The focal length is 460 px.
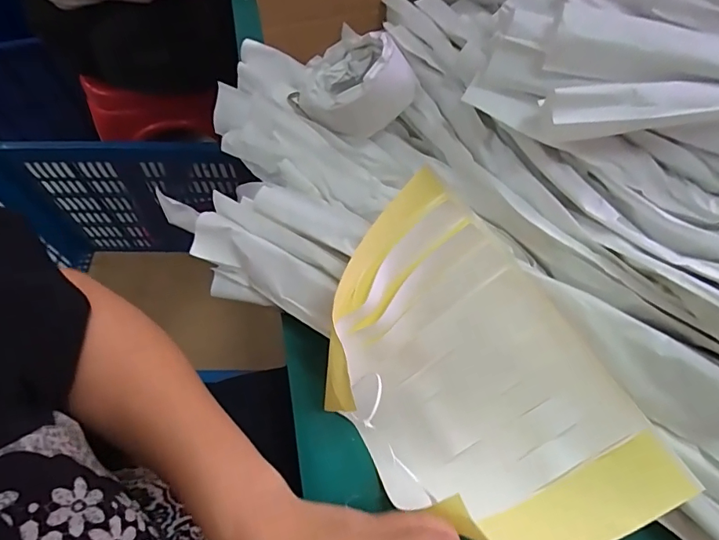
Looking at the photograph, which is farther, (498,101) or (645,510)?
(498,101)

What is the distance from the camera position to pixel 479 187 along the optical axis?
0.399m

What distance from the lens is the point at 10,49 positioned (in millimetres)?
1199

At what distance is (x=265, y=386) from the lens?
0.523 m

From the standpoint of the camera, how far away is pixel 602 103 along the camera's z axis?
32.1 cm

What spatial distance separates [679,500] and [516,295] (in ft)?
0.522

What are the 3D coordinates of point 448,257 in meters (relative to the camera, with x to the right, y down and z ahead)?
(0.062, -0.009, 0.325)

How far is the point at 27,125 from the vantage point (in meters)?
1.363

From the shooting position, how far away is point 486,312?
0.332 m

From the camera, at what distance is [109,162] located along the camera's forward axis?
100.7 cm

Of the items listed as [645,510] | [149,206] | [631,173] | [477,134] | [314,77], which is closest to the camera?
[645,510]

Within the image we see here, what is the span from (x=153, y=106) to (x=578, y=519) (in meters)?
1.030

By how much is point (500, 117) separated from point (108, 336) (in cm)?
32.9

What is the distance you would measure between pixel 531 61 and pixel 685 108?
0.368 ft

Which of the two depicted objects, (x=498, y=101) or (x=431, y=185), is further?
(x=498, y=101)

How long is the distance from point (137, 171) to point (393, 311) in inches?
35.07

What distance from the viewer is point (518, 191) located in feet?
1.264

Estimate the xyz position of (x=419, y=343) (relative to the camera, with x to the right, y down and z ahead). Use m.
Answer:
(0.045, 0.055, 0.348)

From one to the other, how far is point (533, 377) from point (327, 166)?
268 mm

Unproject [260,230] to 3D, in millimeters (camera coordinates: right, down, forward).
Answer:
(-87, -35, 406)

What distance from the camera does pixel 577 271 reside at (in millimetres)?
362

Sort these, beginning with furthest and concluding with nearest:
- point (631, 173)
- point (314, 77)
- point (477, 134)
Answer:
point (314, 77) > point (477, 134) > point (631, 173)

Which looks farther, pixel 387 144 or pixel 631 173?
pixel 387 144
